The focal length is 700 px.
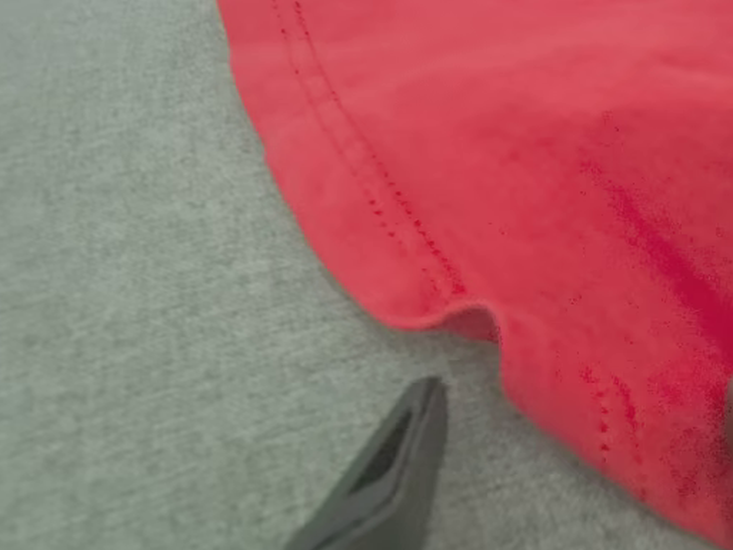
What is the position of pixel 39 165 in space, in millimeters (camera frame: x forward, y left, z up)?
(166, 63, 21)

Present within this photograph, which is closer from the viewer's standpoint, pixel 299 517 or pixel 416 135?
pixel 299 517

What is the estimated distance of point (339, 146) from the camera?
0.14 metres

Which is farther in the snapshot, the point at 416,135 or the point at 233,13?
the point at 233,13

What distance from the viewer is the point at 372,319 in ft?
0.39

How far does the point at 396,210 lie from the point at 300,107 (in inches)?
1.52

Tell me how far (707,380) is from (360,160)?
76 millimetres

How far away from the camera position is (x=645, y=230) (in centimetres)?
10.7

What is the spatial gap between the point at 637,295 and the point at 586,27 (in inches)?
3.28

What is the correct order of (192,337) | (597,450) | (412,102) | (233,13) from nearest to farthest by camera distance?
(597,450) → (192,337) → (412,102) → (233,13)

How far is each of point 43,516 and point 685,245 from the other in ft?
0.33

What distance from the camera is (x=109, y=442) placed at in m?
0.11

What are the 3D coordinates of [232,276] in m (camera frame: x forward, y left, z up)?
(0.132, 0.022, -0.001)

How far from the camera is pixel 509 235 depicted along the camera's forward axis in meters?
0.12

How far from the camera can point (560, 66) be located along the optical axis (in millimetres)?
134

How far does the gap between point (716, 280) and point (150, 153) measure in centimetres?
11.6

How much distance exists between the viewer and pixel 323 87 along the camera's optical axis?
0.520ft

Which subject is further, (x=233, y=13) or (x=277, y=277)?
(x=233, y=13)

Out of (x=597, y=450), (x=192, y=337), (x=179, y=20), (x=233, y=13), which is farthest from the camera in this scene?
(x=179, y=20)

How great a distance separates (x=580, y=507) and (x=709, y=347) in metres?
0.03

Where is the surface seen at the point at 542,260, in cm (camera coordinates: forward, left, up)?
(11.3, -2.9, 0.3)

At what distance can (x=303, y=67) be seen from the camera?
0.542ft

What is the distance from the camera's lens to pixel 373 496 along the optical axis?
0.272 ft
